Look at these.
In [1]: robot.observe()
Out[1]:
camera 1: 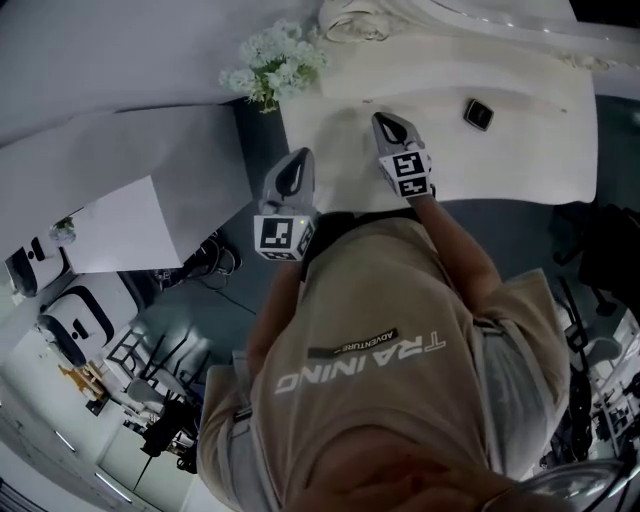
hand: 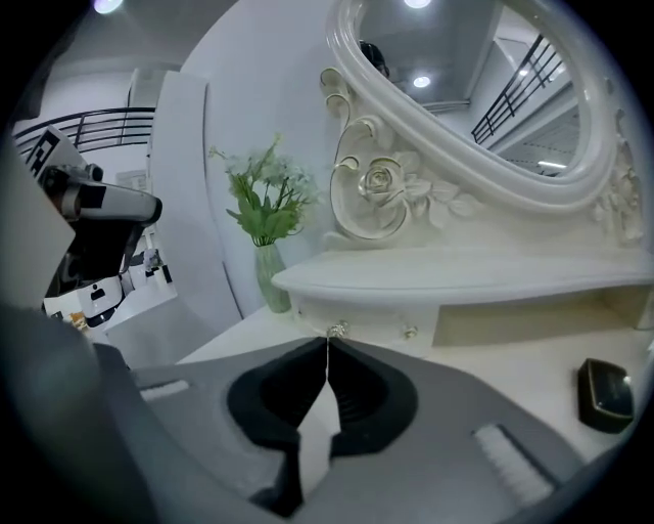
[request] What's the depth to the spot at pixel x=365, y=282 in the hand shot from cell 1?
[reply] 5.1 inches
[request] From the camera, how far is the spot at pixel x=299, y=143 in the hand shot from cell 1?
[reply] 12.0 inches
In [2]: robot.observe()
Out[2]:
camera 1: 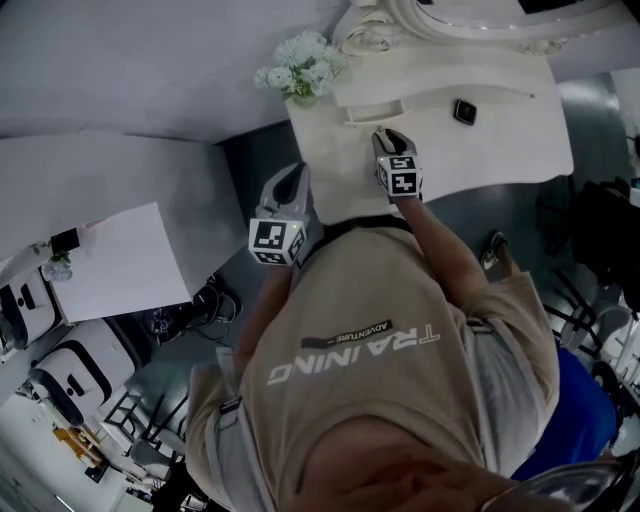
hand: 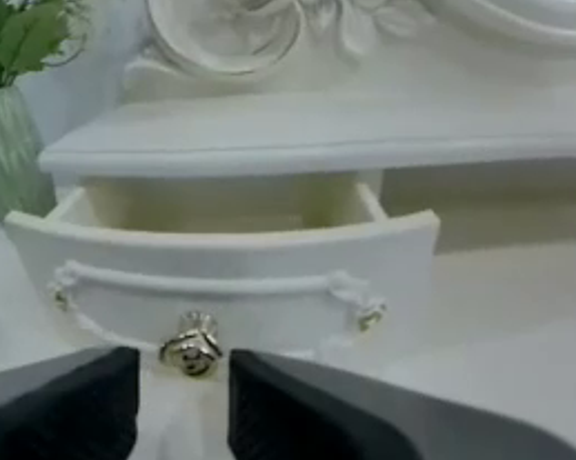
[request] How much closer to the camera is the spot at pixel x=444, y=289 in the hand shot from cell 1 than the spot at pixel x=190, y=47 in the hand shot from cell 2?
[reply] 5.1 inches
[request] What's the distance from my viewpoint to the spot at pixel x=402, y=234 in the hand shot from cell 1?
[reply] 8.3 inches
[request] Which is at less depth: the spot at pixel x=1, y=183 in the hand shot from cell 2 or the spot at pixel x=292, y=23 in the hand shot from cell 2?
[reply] the spot at pixel x=1, y=183 in the hand shot from cell 2
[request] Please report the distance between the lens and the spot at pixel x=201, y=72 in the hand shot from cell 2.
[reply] 9.3 inches
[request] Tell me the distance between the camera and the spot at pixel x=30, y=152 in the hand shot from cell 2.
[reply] 7.3 inches
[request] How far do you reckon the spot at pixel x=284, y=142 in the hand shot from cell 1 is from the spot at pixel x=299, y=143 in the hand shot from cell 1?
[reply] 2.1 inches
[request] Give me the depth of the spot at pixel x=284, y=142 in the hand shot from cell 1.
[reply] 12.7 inches
